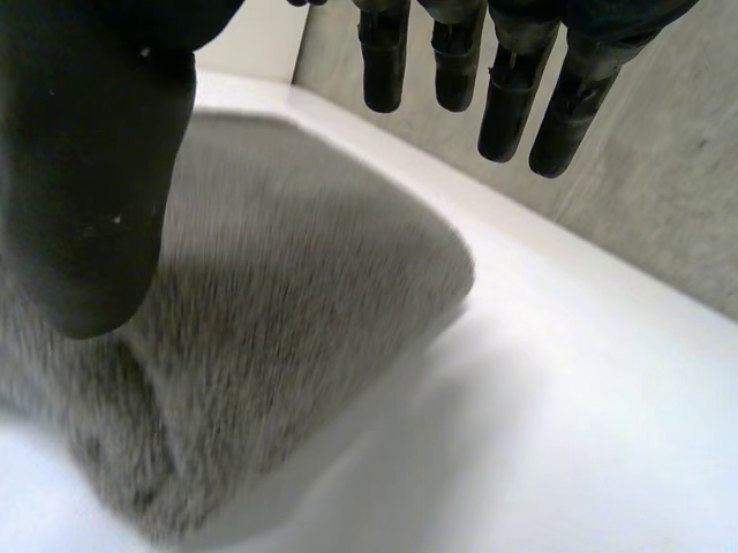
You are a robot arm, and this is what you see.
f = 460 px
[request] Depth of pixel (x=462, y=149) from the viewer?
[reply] 0.680 metres
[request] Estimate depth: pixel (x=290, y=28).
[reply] 0.816 metres
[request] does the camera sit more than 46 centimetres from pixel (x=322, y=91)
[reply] yes
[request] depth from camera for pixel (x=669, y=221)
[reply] 0.522 metres
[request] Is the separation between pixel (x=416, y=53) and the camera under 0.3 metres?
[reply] no
